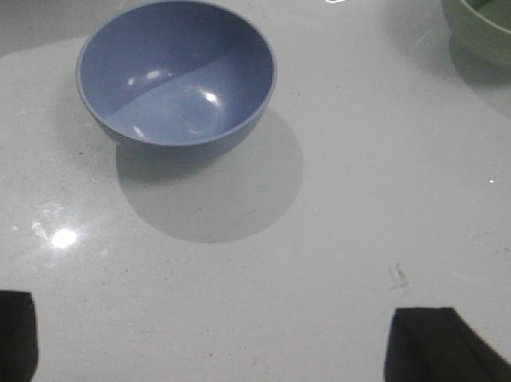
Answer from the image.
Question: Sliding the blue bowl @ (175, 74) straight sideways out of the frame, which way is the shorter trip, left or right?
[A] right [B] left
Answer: B

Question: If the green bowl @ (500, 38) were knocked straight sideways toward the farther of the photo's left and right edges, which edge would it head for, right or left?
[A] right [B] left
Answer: B

